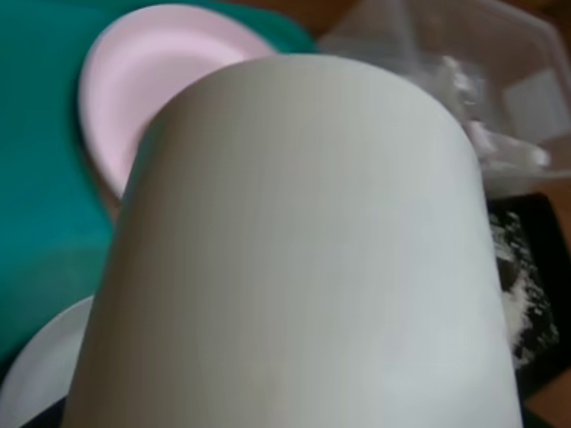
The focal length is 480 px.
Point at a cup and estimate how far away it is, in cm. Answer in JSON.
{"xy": [305, 285], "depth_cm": 6.1}
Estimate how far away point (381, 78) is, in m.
0.08
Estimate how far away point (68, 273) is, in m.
0.27
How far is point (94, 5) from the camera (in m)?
0.32
